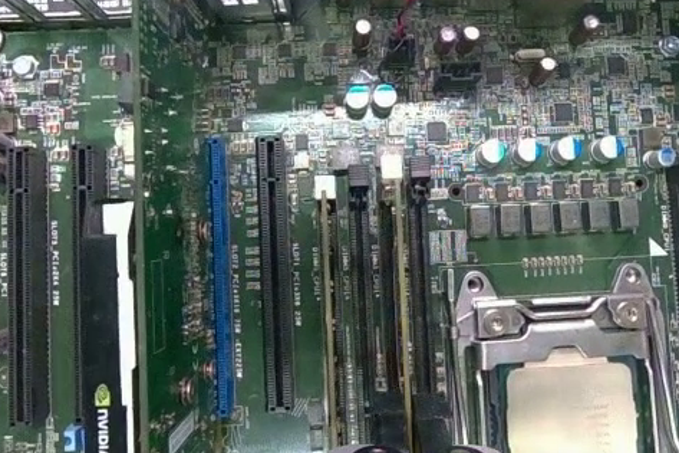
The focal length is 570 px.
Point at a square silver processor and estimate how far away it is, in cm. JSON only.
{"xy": [574, 414], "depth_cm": 18.8}
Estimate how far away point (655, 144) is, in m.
0.201
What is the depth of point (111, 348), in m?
0.123
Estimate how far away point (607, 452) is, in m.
0.187
